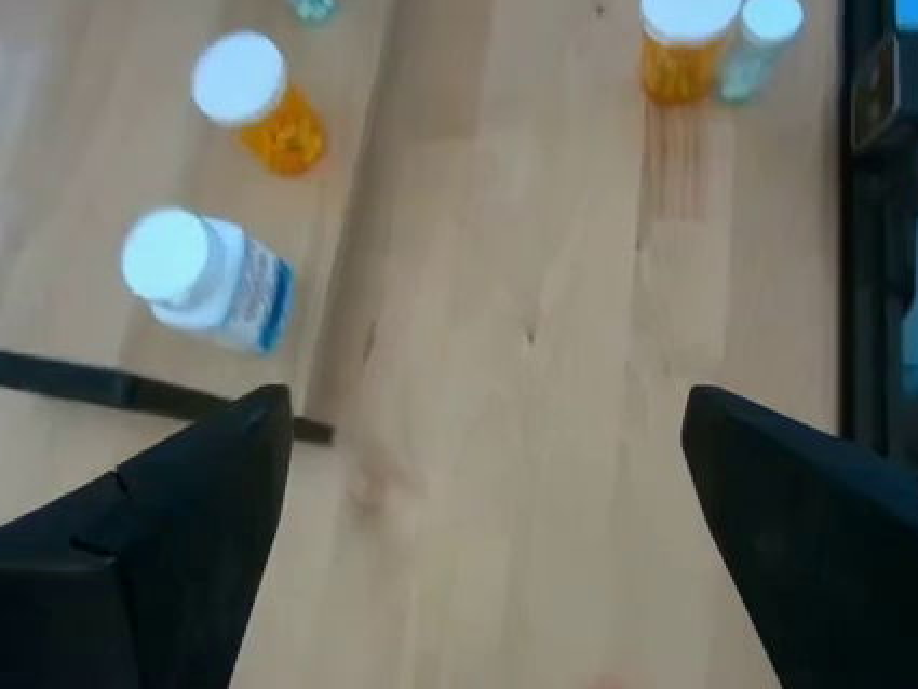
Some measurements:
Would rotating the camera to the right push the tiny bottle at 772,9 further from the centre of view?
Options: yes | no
no
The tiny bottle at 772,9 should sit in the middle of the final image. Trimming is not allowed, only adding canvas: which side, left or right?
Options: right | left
right
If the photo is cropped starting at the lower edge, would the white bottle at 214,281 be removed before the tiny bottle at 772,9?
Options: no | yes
yes
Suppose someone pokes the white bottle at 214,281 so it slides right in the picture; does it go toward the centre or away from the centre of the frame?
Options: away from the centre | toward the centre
toward the centre
